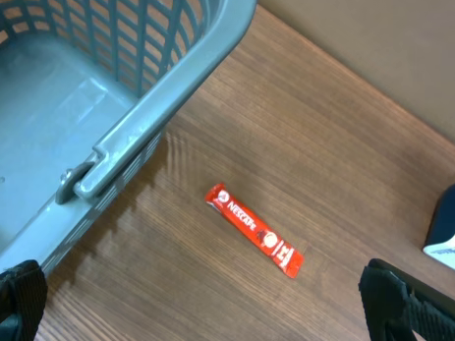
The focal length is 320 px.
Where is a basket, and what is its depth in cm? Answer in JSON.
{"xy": [45, 75], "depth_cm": 40.4}
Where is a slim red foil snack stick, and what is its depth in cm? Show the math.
Pixel: (238, 214)
Endpoints: (211, 190), (298, 268)
Size in the image = sqrt((298 - 211)^2 + (268 - 190)^2) = 117 px
Actual size ≈ 15.4 cm
Depth = focal length * actual size / size in the image = 320 * 15.4 / 117 = 42.1 cm
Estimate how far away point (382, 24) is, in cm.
42.6
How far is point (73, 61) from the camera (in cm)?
41.4
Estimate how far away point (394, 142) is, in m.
0.50
